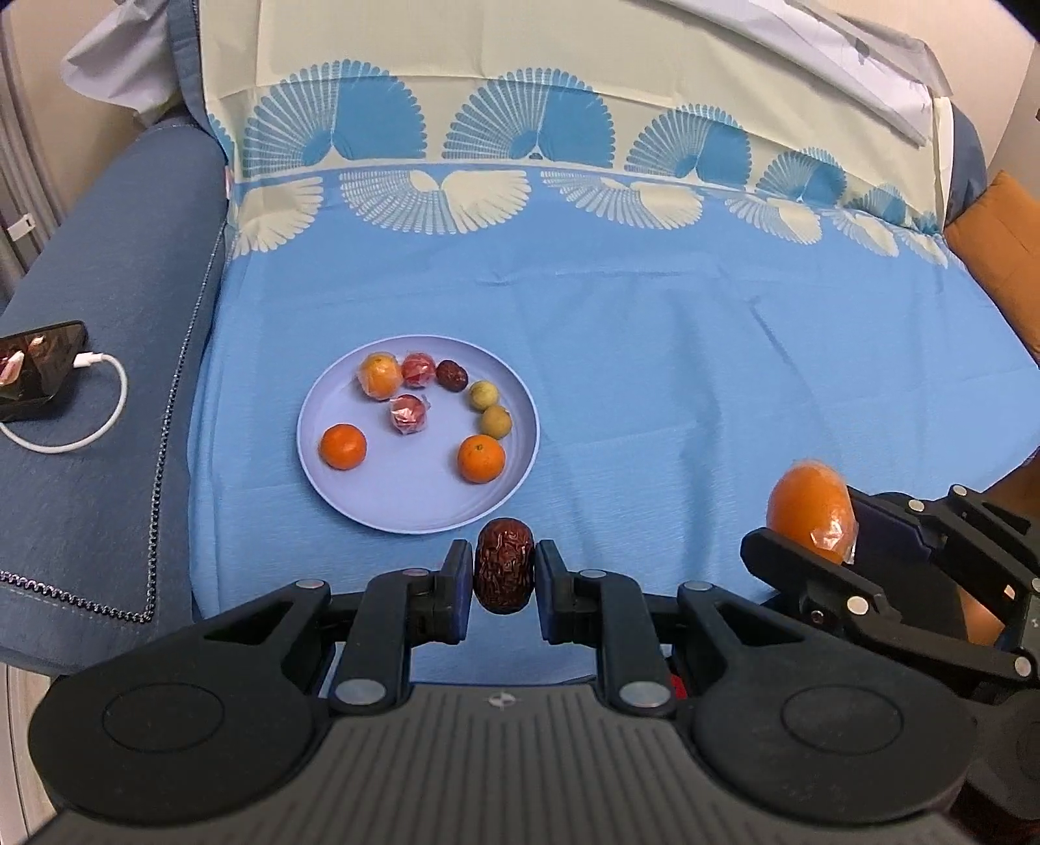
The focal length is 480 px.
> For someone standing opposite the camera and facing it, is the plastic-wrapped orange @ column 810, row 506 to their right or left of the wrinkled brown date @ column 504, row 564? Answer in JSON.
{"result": "left"}
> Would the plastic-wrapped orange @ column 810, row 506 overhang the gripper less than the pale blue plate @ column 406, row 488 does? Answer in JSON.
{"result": "yes"}
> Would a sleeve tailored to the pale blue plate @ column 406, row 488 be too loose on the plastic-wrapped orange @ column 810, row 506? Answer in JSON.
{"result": "yes"}
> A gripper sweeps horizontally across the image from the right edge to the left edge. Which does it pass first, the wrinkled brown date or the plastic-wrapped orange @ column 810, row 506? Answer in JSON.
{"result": "the plastic-wrapped orange"}
